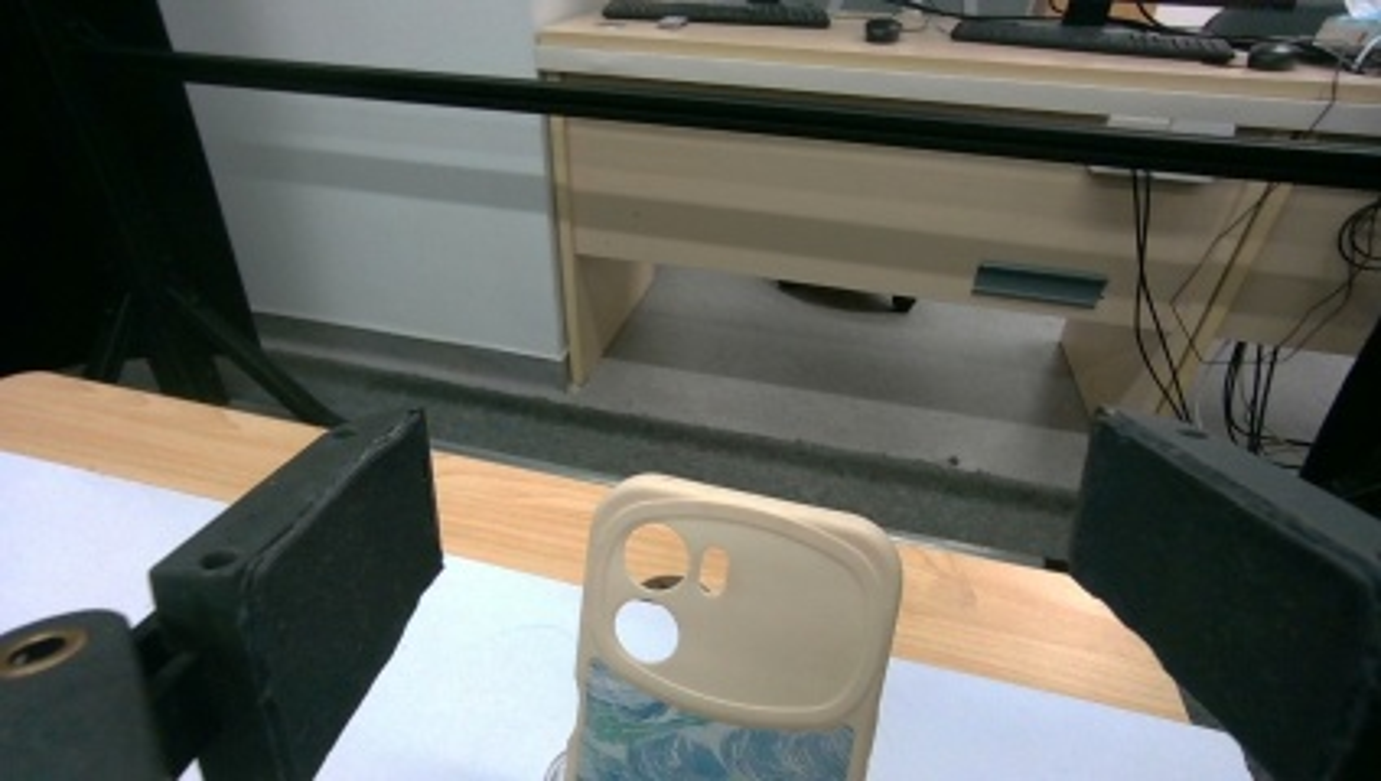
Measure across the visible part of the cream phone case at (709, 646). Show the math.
Actual size ~ 8.0 cm
Opposite edges: (581, 624), (883, 676)
Size in the image = sqrt((883 - 581)**2 + (676 - 624)**2) = 306 px
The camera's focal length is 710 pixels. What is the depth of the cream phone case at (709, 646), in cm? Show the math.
Depth = focal length * actual size / size in the image = 710 * 8.0 / 306 = 18.6 cm
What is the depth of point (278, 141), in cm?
147.4
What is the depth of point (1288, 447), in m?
1.389
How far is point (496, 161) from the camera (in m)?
1.367
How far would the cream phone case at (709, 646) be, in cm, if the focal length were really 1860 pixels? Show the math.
Depth = focal length * actual size / size in the image = 1860 * 8.0 / 306 = 48.6 cm
